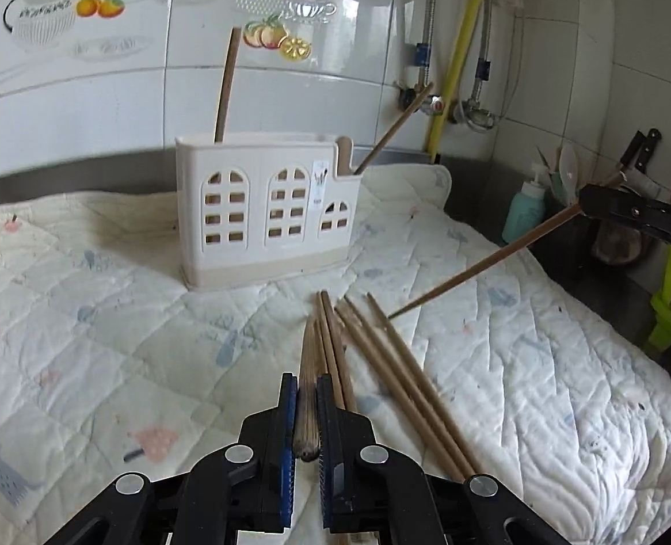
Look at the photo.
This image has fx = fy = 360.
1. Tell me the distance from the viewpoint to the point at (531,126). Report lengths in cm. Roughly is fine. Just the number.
61
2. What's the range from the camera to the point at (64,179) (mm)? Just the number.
336
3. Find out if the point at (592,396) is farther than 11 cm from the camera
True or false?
true
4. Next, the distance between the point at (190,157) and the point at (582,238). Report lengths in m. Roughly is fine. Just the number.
0.59
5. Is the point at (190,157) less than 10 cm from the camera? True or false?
false
